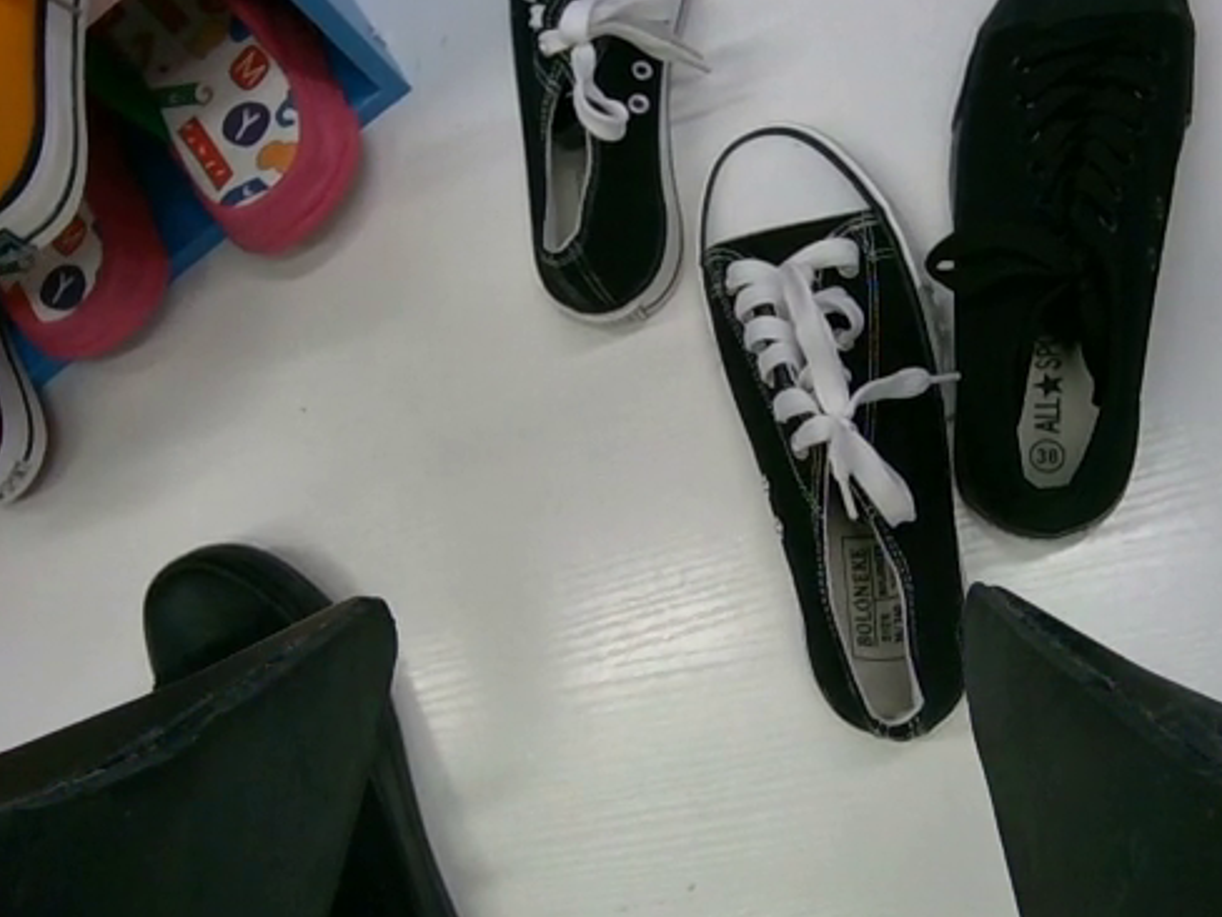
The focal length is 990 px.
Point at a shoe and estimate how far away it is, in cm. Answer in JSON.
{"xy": [1073, 111], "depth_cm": 36.3}
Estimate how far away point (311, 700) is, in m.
0.119
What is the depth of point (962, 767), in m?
0.380
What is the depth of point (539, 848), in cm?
41.6
